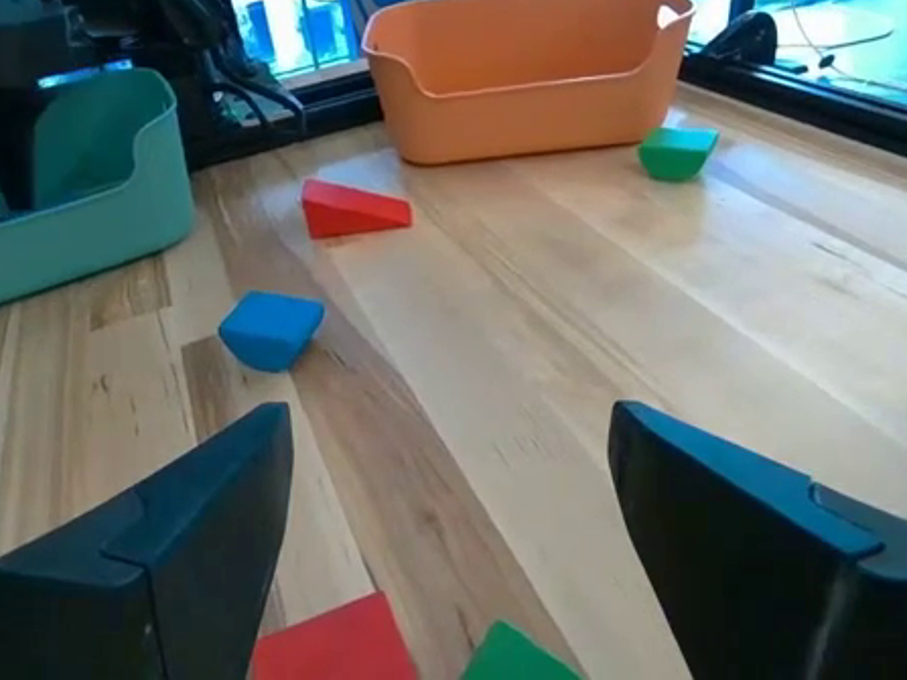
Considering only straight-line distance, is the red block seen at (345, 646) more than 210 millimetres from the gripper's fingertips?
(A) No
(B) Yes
A

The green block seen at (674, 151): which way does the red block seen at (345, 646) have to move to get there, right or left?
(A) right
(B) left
A

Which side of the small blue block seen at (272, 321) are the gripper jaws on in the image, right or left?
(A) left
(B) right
B

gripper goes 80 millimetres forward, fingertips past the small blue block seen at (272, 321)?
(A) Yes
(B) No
B

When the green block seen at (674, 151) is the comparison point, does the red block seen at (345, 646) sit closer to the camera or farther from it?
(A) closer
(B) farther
A

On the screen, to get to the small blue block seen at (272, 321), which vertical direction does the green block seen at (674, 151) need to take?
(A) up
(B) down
B

